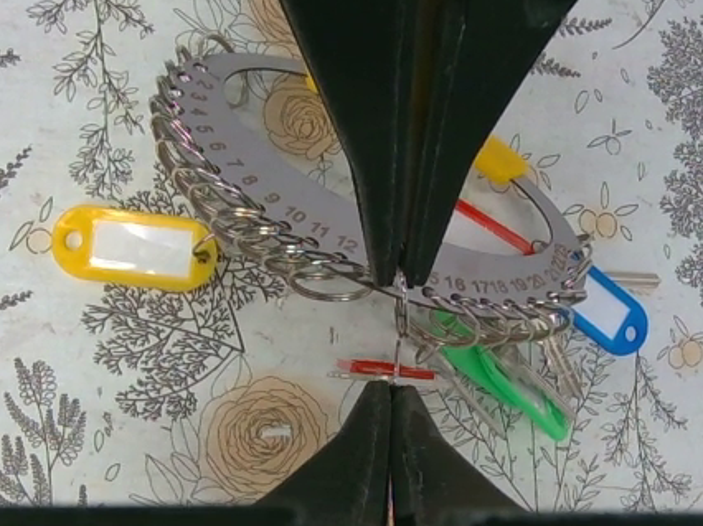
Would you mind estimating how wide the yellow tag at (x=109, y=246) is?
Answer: 0.021 meters
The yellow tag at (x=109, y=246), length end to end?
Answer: 0.048 meters
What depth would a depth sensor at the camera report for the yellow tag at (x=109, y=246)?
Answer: 0.187 meters
